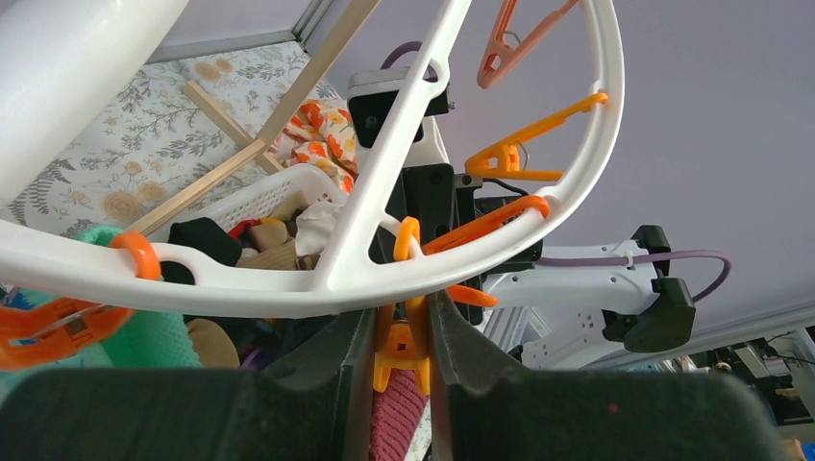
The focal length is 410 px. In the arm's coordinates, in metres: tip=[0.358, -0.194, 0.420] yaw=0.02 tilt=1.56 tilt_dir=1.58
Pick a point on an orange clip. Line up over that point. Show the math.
Orange clip: pixel (69, 324)
Spot straight below the gripper: (403, 286)
Gap right in the image ≈ -0.086 m
Gap up in the image ≈ -0.034 m
Image right, in the arm's axes = (cos(yaw), sin(yaw)) = (cos(0.02), sin(0.02)) = (1.000, 0.020)
Image up, in the arm's axes = (-sin(yaw), cos(yaw)) = (-0.020, 1.000)
Move = gap right · image right + gap up · image up = -0.086 · (1.000, 0.020) + (-0.034) · (-0.020, 1.000) = (-0.085, -0.036) m
Goal = tip + move = (0.358, -0.194) + (-0.085, -0.036) = (0.273, -0.230) m
Distance to move = √((-0.085)² + (-0.036)²) = 0.092 m
Already lined up (within 0.02 m)? 0.092 ≥ 0.02, so no
